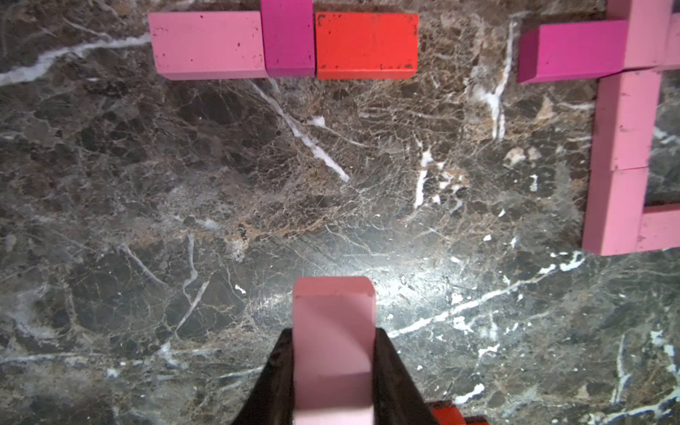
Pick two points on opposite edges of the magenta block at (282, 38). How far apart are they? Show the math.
True size: about 2.9 cm
Edges: (264, 39), (314, 37)
Apparent size = sqrt((314 - 264)^2 + (39 - 37)^2) = 50 px
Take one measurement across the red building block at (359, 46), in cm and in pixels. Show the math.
True size: about 6.1 cm
Edges: (316, 46), (418, 46)
Apparent size = 418 - 316 = 102 px
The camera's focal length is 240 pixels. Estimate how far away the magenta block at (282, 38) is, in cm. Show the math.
Distance = focal length * true size / apparent size = 240 * 2.9 / 50 = 13.9 cm
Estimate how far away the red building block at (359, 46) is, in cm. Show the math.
Distance = focal length * true size / apparent size = 240 * 6.1 / 102 = 14.4 cm
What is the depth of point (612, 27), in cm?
14.8
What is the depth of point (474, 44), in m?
0.158
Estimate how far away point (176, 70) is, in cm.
13.5
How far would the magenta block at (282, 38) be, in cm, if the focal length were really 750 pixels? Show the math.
Distance = focal length * true size / apparent size = 750 * 2.9 / 50 = 43.5 cm
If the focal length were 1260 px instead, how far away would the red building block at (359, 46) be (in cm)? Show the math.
Distance = focal length * true size / apparent size = 1260 * 6.1 / 102 = 75.4 cm
